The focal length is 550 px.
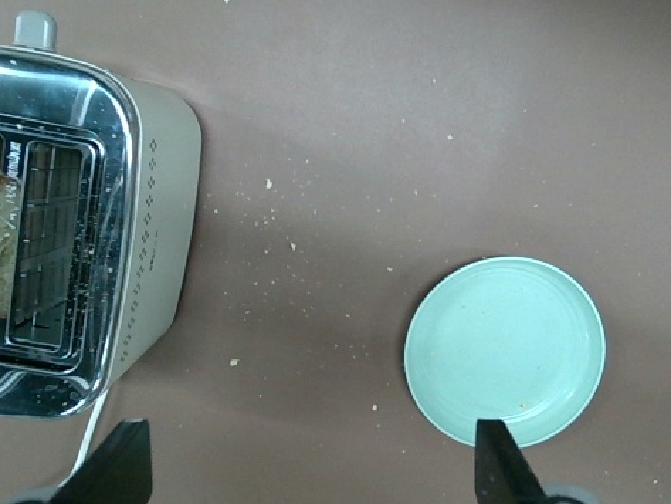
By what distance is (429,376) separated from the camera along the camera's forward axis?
0.561 m

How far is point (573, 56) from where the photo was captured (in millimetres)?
510

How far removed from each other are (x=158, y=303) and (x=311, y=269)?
0.151 m

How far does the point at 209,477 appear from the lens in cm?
59.3

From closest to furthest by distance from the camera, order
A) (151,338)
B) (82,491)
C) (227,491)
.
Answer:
1. (82,491)
2. (151,338)
3. (227,491)

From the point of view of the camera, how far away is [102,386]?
390mm

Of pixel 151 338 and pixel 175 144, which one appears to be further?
pixel 151 338

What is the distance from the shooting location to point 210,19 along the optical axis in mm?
508

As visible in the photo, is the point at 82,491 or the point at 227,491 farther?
the point at 227,491

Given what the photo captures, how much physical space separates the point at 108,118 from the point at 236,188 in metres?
0.196

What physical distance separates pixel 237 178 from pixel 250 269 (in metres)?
0.091

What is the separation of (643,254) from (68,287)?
0.519m

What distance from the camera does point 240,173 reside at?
1.751 ft

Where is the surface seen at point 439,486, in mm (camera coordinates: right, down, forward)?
(110, 248, 592)

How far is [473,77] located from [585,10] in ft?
0.403

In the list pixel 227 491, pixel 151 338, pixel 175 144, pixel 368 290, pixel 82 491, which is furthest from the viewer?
pixel 227 491

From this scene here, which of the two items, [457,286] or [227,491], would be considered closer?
[457,286]

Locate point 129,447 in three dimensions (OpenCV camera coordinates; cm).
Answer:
(-5.1, 4.8, 13.9)

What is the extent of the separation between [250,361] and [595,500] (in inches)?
15.67

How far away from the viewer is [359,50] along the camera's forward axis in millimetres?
512

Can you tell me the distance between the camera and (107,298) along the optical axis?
14.61 inches

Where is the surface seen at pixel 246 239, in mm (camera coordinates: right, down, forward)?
(-88, -13, 545)

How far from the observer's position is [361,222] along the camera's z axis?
541 mm
